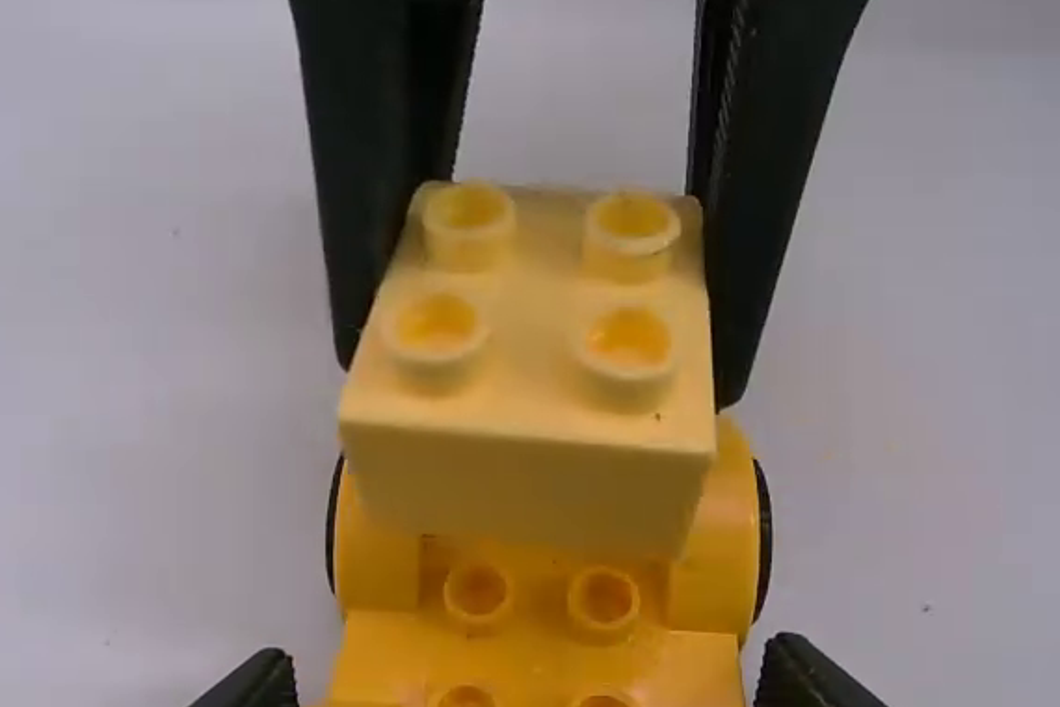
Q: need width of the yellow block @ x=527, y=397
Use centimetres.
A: Somewhere near 3.5 centimetres.
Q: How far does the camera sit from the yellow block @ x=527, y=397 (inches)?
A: It's about 2.7 inches away.
